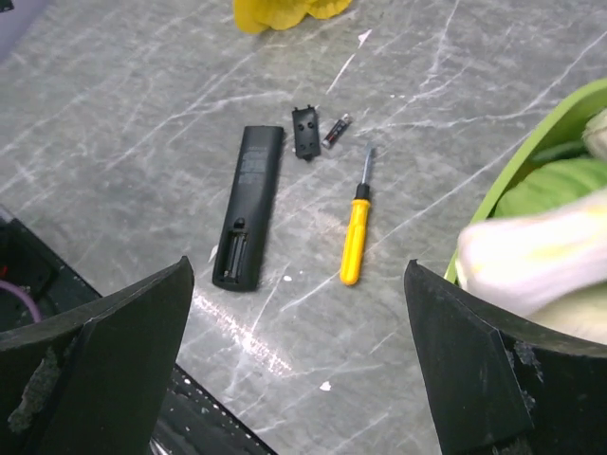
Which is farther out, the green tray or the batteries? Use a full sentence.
Of the two, the green tray and the batteries, the farther is the batteries.
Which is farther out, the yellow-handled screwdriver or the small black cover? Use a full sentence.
Of the two, the yellow-handled screwdriver and the small black cover, the farther is the small black cover.
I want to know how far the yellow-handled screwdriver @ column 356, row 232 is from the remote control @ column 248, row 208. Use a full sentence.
Taking depth into account, the yellow-handled screwdriver and the remote control are 11 cm apart.
